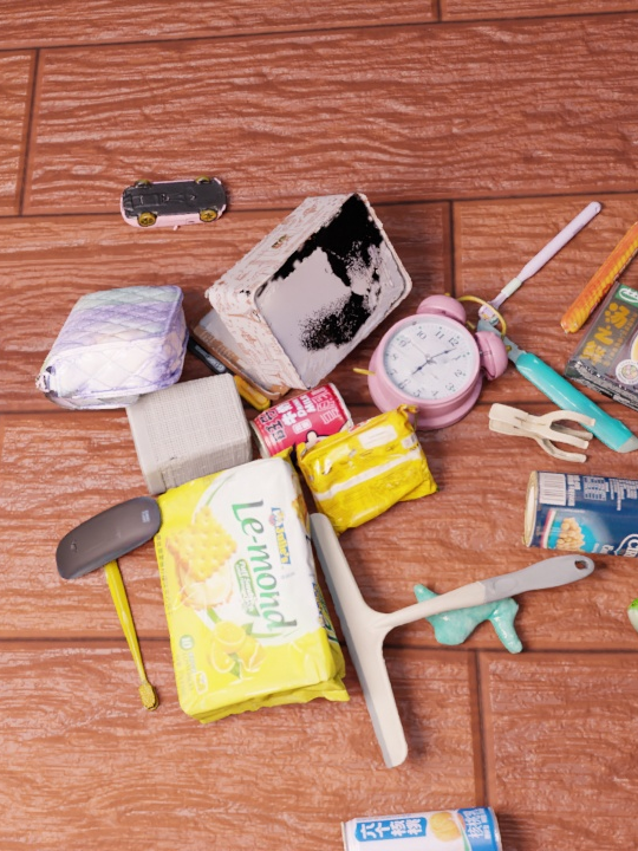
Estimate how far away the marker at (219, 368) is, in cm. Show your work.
Edge pixels: (188, 337), (267, 408)
Physical size across the view ≈ 11.5 cm
Size in the image = √((267 - 188)² + (408 - 337)²) = 106 px
Focal length ≈ 1080 px
Depth = focal length × physical size / size in the image = 1080 × 11.5 / 106 = 117.2 cm
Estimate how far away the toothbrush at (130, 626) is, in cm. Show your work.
Edge pixels: (109, 562), (152, 710)
Physical size across the view ≈ 15.3 cm
Size in the image = √((152 - 109)² + (710 - 562)²) = 154 px
Depth = focal length × physical size / size in the image = 1080 × 15.3 / 154 = 107.3 cm
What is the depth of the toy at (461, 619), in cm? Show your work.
Edge pixels: (415, 595), (518, 611)
Physical size across the view ≈ 10.0 cm
Size in the image = √((518 - 415)² + (611 - 595)²) = 104 px
Depth = focal length × physical size / size in the image = 1080 × 10.0 / 104 = 103.8 cm
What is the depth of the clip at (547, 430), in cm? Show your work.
Edge pixels: (489, 411), (593, 437)
Physical size across the view ≈ 10.7 cm
Size in the image = √((593 - 489)² + (437 - 411)²) = 107 px
Depth = focal length × physical size / size in the image = 1080 × 10.7 / 107 = 108.0 cm
